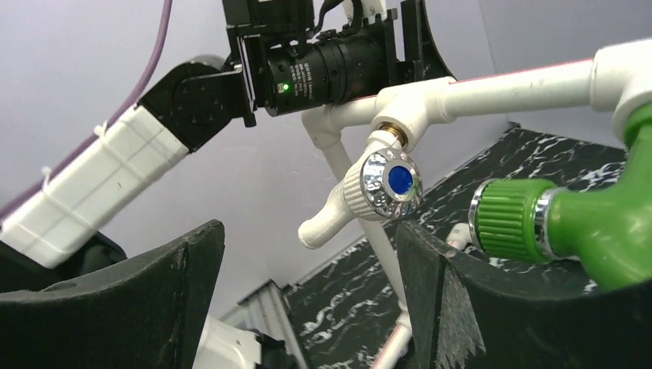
<question>If you want to line up with the green faucet at <570, 231>, is it a left or a right move? Tell me briefly.</question>
<answer>My answer: right.</answer>
<question>How far in the gripper's pointing direction does the white faucet at <361, 203> lie beyond the fingertips? Tell me briefly.</question>
<answer>The white faucet at <361, 203> is 2.4 cm ahead.</answer>
<question>The white faucet at <361, 203>, left or right of the fingertips, and how much? Tell me briefly.</question>
<answer>Looks like 2.7 cm right.</answer>
